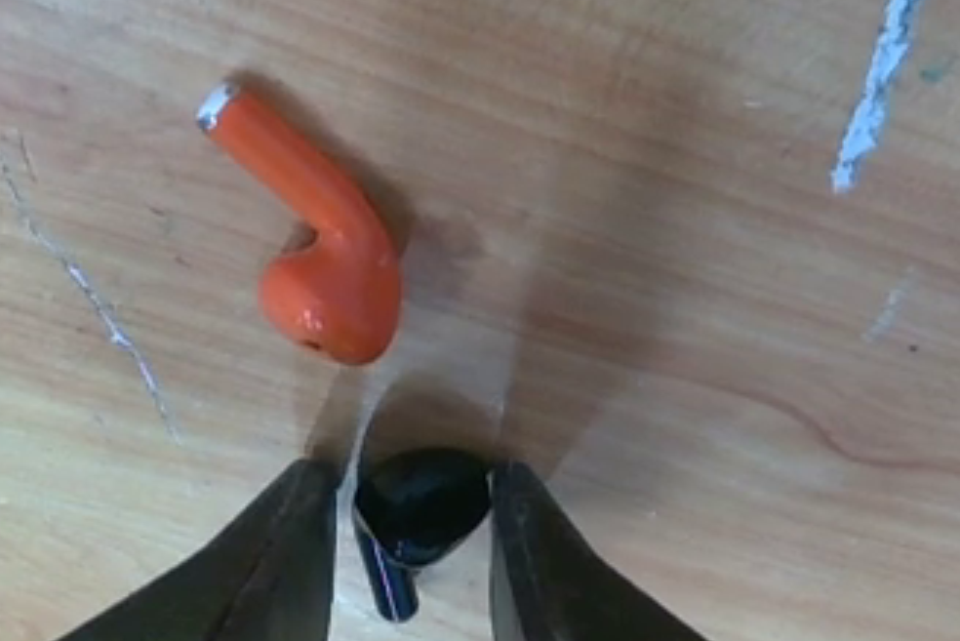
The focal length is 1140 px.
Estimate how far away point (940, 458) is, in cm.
14.4
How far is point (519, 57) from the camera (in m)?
0.11
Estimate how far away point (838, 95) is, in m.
0.11
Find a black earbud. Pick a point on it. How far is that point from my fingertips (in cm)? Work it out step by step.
Where the fingertips would meet: pixel (410, 493), depth ≈ 14.9 cm
Black earbud: pixel (420, 499), depth ≈ 14.6 cm
Ahead = object depth - fingertip depth = 14.6 - 14.9 = -0.3 cm
Right of the fingertips ≈ 0.1 cm
Down from the fingertips ≈ 0.0 cm
Straight-line distance = √(ahead² + right² + down²) = √((-0.3)² + 0.1² + 0.0²) = 0.3 cm
